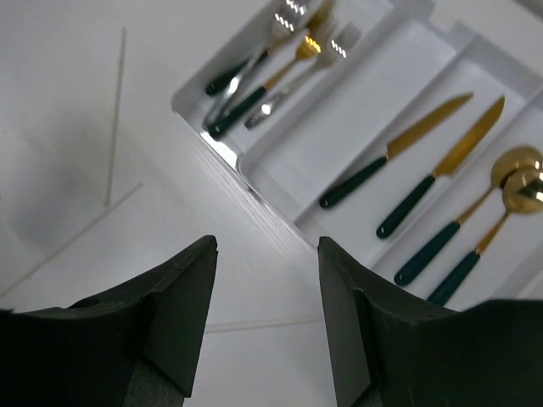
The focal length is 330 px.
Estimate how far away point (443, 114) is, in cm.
34.6
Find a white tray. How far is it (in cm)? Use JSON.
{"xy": [405, 67], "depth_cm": 36.2}
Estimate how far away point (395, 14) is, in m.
0.37
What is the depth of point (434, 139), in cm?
34.4
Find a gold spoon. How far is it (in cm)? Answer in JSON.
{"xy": [523, 190], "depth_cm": 30.7}
